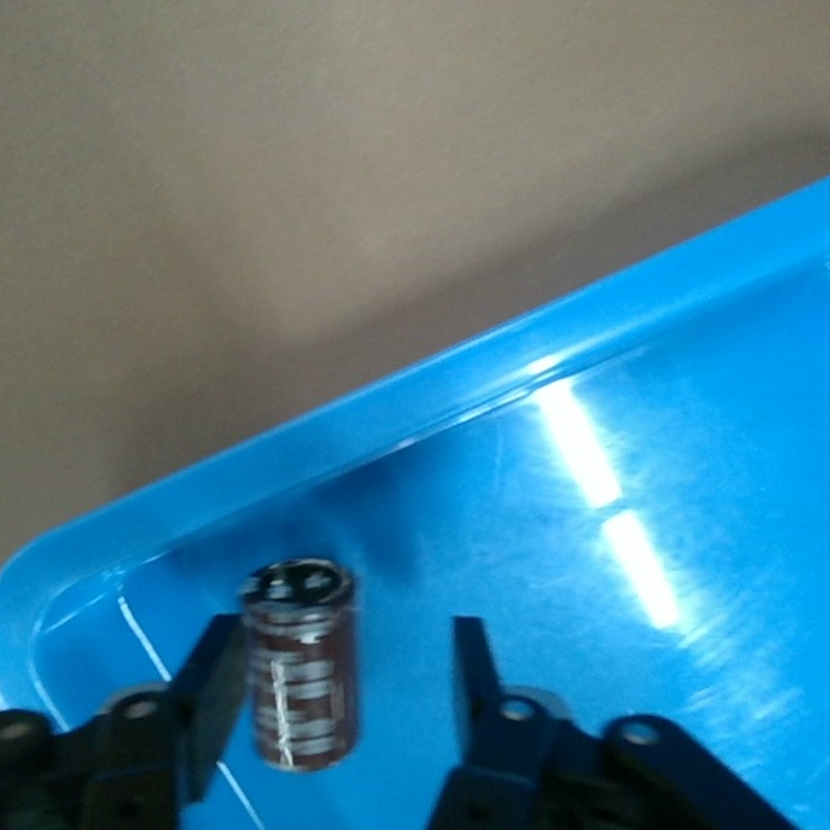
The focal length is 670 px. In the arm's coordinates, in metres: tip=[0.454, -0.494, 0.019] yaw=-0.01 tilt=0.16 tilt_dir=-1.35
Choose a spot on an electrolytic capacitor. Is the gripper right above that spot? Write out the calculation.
Electrolytic capacitor: at (300, 680)
Where the gripper would land: (345, 675)
Gap right in the image ≈ -0.009 m
Gap up in the image ≈ 0.010 m
Image right, in the arm's axes = (cos(yaw), sin(yaw)) = (cos(-0.01), sin(-0.01)) = (1.000, -0.010)
Image up, in the arm's axes = (-sin(yaw), cos(yaw)) = (0.010, 1.000)
Move = gap right * image right + gap up * image up = -0.009 * (1.000, -0.010) + 0.010 * (0.010, 1.000) = (-0.009, 0.010) m
Target = tip + move = (0.454, -0.494) + (-0.009, 0.010) = (0.445, -0.484) m
Length of the move = sqrt((-0.009)^2 + 0.010^2) = 0.013 m
Lined up (within 0.02 m)? 0.013 < 0.02, so yes
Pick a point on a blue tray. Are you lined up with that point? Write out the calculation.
Blue tray: at (555, 344)
Where the gripper would land: (345, 675)
Gap right in the image ≈ 0.046 m
Gap up in the image ≈ 0.081 m
Image right, in the arm's axes = (cos(yaw), sin(yaw)) = (cos(-0.01), sin(-0.01)) = (1.000, -0.010)
Image up, in the arm's axes = (-sin(yaw), cos(yaw)) = (0.010, 1.000)
Move = gap right * image right + gap up * image up = 0.046 * (1.000, -0.010) + 0.081 * (0.010, 1.000) = (0.047, 0.081) m
Target = tip + move = (0.454, -0.494) + (0.047, 0.081) = (0.501, -0.413) m
Length of the move = sqrt(0.047^2 + 0.081^2) = 0.094 m
Lined up (within 0.02 m)? 0.094 >= 0.02, so no
